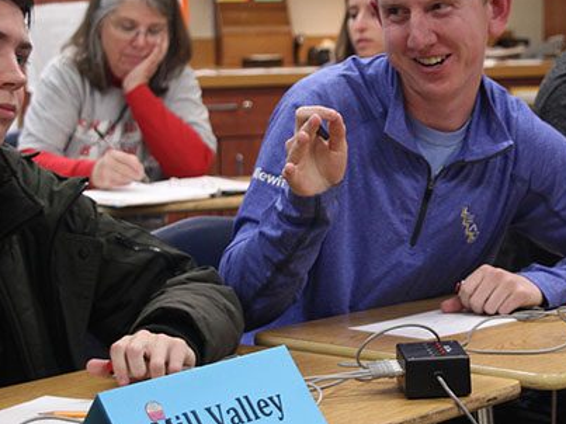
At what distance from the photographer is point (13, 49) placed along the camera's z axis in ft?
6.05

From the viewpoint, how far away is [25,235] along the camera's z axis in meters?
1.91

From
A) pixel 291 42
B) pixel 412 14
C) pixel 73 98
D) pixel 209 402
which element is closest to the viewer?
pixel 209 402

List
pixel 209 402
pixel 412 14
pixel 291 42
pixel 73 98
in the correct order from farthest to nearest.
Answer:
pixel 291 42 → pixel 73 98 → pixel 412 14 → pixel 209 402

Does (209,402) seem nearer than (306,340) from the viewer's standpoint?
Yes

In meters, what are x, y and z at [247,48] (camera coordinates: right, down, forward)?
(-0.14, -0.65, 6.03)

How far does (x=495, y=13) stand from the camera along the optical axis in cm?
225

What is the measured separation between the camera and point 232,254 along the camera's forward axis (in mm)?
2063

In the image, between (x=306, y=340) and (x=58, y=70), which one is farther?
(x=58, y=70)

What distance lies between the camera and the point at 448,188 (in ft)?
7.23

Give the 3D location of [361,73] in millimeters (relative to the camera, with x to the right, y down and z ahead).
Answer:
(116, -205, 2224)

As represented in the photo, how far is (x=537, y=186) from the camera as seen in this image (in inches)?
89.3

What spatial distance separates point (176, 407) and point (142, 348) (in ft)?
0.97

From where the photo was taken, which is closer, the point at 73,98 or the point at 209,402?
the point at 209,402

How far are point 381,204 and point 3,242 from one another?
58 cm

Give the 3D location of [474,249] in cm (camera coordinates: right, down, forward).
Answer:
(29, 6, 226)

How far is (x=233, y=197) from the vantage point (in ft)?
11.7

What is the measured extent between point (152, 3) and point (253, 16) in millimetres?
2182

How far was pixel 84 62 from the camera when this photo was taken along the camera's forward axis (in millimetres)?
3941

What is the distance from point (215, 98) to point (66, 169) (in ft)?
6.19

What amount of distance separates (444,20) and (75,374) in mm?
748

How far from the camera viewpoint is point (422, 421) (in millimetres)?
1535

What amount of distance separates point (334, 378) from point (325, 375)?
30 millimetres
